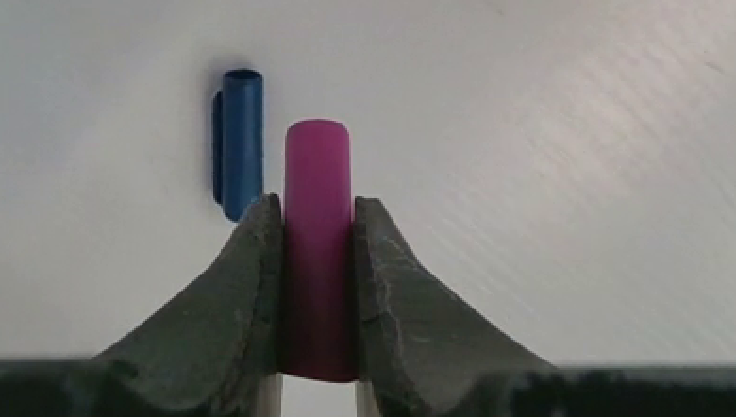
1. depth check: the spot at pixel (446,355) vs the spot at pixel (472,202), which is farther
The spot at pixel (472,202).
2. In the actual world, the spot at pixel (153,278) is how far from the spot at pixel (446,355) (centimetres)? Spell it out.
Eighteen centimetres.
3. What's the range from the camera to the spot at pixel (701,361) (centimetres)? Spell it out.
Twenty-seven centimetres.
4. What's the as-the-crow-flies distance from the spot at pixel (319,376) to the spot at pixel (701,361) (centimetres)? Spell it out.
Eighteen centimetres.
